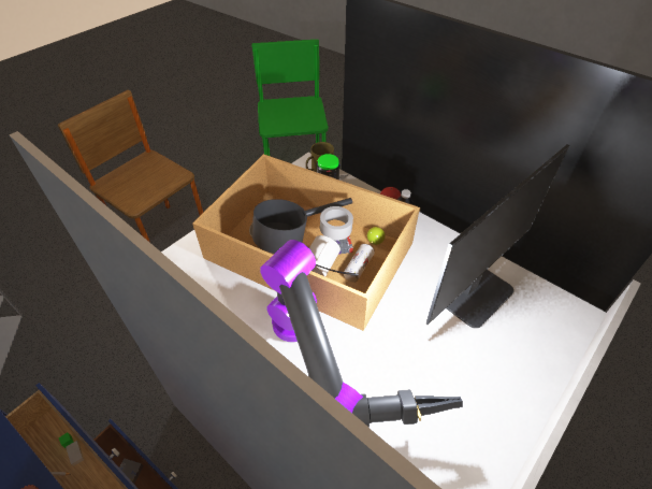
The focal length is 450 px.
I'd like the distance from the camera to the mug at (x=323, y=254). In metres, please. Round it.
1.4 metres
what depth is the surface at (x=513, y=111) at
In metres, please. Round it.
1.5 metres
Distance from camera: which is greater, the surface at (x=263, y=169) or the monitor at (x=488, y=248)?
the surface at (x=263, y=169)
